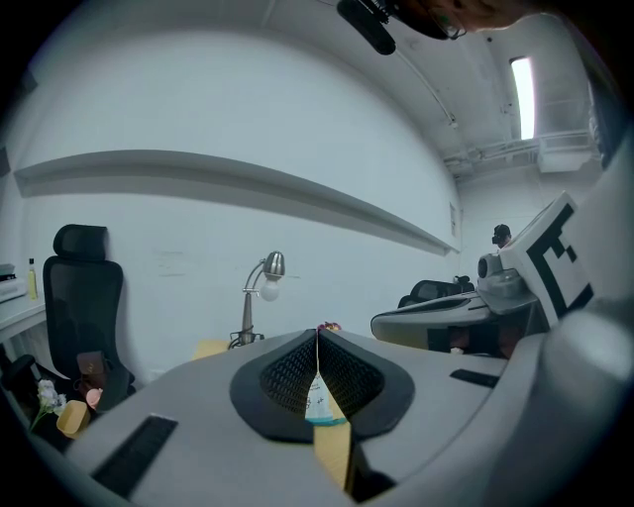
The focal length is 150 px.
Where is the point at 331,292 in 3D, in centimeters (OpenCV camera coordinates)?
(9.4, 24.7, 95.1)

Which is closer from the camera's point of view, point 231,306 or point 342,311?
point 231,306

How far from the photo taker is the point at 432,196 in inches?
58.25

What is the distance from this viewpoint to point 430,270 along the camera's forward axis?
172.5 centimetres

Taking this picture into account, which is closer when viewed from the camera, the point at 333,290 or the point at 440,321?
the point at 440,321

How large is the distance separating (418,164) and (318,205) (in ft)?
4.532

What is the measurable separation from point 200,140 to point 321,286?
981mm

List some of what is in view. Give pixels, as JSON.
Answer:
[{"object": "pouch", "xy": [319, 399]}]

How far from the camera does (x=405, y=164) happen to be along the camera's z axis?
3.836ft

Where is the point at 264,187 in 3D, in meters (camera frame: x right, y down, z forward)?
(-0.281, -0.357, 0.732)

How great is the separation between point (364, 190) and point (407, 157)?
34.81 inches

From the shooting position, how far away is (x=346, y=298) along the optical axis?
1.010 metres

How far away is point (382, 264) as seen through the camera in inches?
47.12

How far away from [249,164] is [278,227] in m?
0.341

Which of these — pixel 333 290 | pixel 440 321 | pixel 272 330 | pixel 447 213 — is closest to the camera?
pixel 440 321

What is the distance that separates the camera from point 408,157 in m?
1.210

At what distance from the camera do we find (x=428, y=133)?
1.505 metres

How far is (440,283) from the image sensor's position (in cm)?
79.4
